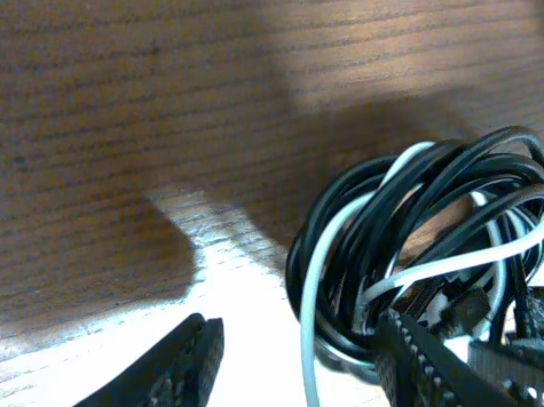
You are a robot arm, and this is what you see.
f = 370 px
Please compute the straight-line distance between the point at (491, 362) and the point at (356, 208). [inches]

2.8 inches

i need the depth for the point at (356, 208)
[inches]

4.2 inches

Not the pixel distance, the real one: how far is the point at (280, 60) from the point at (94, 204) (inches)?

2.3 inches

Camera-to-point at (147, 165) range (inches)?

3.7 inches

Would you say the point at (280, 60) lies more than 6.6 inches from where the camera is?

No

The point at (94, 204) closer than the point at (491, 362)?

Yes

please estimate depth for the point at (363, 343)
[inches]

4.3 inches

